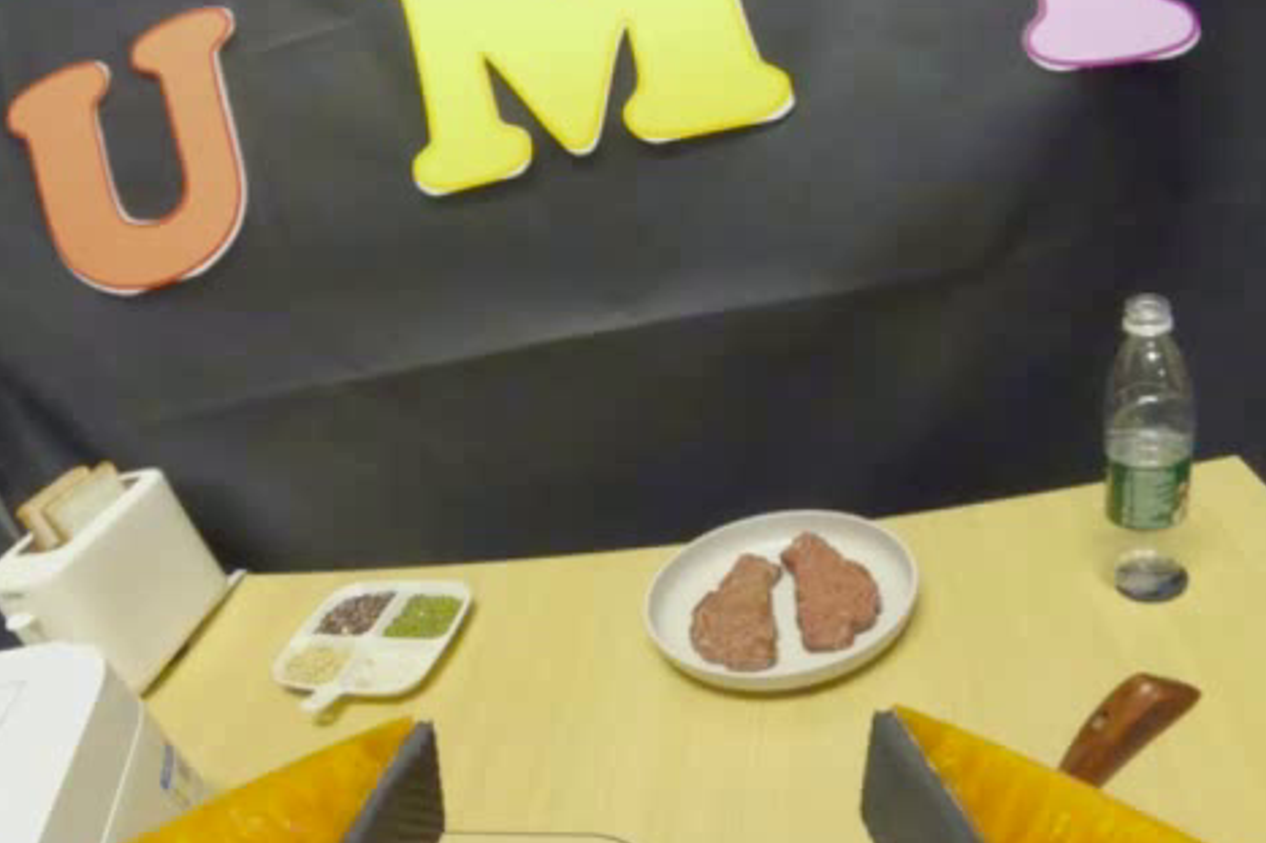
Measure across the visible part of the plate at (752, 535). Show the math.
Actual span ≈ 20.0 cm
Edges: (645, 613), (918, 588)
Apparent span = √((918 − 645)² + (613 − 588)²) = 274 px
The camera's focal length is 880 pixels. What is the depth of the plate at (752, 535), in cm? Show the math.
Depth = focal length × actual span / apparent span = 880 × 20.0 / 274 = 64.2 cm
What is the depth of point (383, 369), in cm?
82.7
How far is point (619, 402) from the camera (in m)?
0.812
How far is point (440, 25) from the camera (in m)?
0.737
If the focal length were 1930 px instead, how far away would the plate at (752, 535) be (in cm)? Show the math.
Depth = focal length × actual span / apparent span = 1930 × 20.0 / 274 = 140.9 cm
